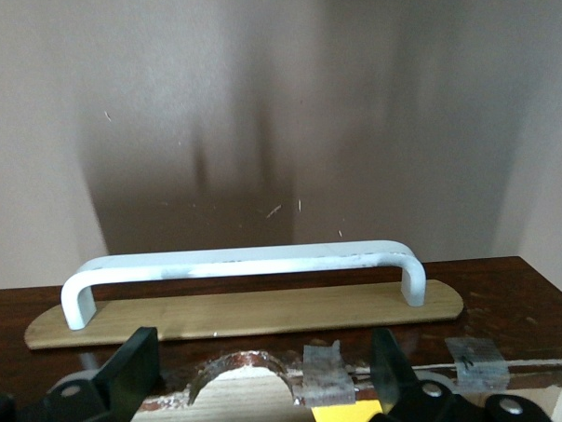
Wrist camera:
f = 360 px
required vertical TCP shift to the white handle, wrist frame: up: 40 millimetres
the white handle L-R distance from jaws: right: 49 millimetres
